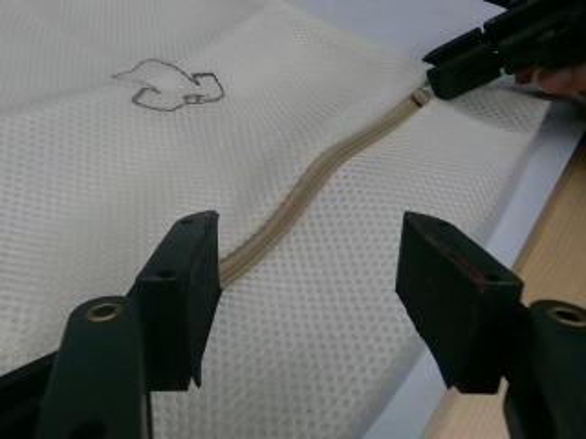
Checking the spot at (x=21, y=213) against the spot at (x=434, y=41), the farther from the camera turns out to be the spot at (x=434, y=41).
Along the depth axis, the zipper seen at (x=314, y=183) lies beyond the spot at (x=140, y=399) by 151 millimeters.
In camera coordinates, the spot at (x=2, y=141) has a depth of 189 millimeters.
